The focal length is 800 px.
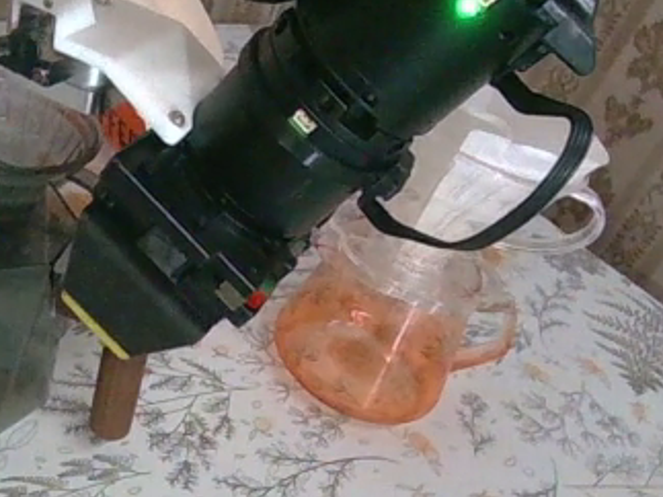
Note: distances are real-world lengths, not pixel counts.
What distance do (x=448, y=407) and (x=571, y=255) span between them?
294 mm

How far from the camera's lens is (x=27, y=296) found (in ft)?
0.99

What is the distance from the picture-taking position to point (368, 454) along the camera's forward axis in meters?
0.43

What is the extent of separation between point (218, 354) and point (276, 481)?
0.09 meters

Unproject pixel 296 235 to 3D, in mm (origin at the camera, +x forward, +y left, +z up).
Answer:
(265, 12, 4)

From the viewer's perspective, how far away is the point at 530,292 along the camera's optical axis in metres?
0.65

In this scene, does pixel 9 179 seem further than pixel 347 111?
Yes

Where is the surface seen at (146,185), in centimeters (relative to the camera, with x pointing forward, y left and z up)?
(24.1, 5.6, 1.9)

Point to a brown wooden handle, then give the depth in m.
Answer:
(118, 395), 0.344 m

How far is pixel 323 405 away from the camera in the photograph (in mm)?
444

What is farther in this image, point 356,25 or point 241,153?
point 241,153

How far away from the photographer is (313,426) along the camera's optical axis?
1.404 feet

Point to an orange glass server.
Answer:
[378, 339]

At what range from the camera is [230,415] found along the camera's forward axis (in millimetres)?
409

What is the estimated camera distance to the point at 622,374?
0.60 metres

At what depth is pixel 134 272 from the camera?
0.26m

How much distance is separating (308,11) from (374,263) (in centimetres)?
19.3

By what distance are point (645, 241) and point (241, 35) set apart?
45.2 centimetres

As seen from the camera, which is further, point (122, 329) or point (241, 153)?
point (122, 329)
